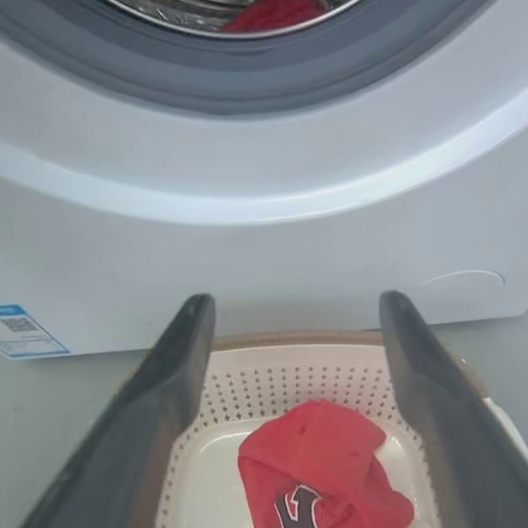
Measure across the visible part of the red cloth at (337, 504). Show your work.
Actual span ~ 12.6 cm
Edges: (253, 524), (395, 492)
Span in pixels = sqrt((395 - 253)**2 + (524 - 492)**2) = 146 px
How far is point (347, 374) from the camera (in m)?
0.390
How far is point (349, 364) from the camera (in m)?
0.378
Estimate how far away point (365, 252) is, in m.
0.368
